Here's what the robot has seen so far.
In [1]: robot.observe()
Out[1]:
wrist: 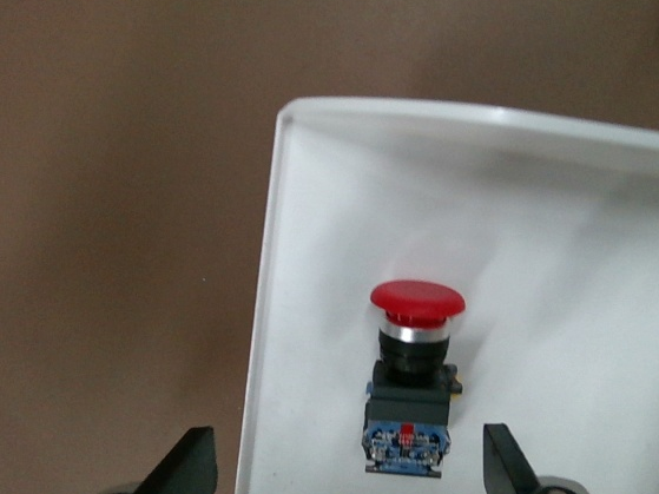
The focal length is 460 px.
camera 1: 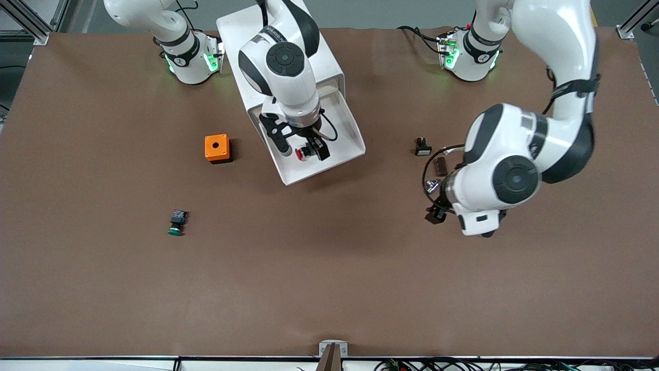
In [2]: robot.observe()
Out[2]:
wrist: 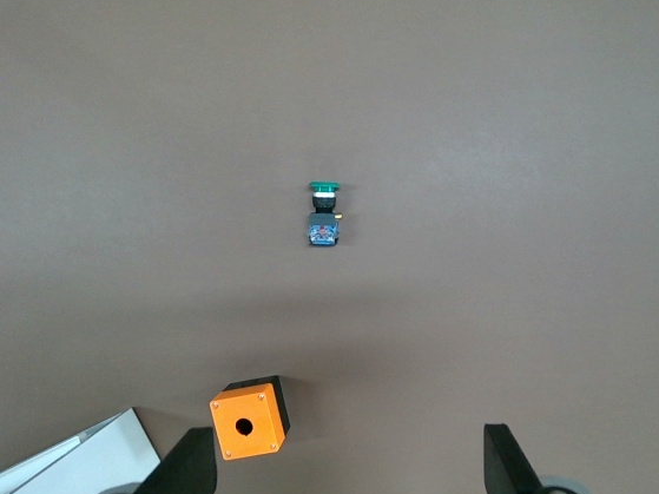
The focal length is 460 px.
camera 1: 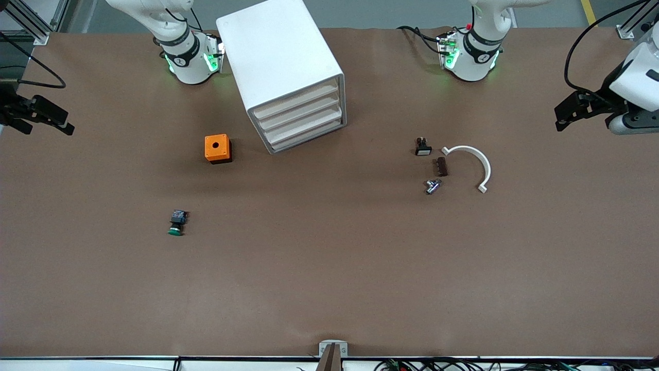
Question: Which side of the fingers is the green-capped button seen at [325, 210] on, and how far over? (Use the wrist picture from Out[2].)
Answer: Just about 2.1 in to the left.

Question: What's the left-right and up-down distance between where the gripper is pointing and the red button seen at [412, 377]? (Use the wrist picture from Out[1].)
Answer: 1.1 in to the right and 0.0 in up.

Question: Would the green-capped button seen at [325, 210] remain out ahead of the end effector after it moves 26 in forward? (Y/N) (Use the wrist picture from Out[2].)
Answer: N

